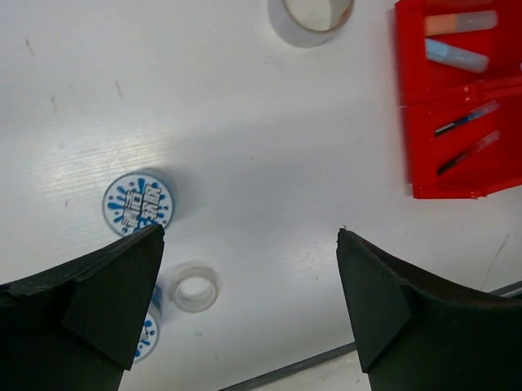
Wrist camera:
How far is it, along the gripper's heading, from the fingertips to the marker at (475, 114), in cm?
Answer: 29.4
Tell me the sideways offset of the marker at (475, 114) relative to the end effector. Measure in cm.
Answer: 30.5 to the right
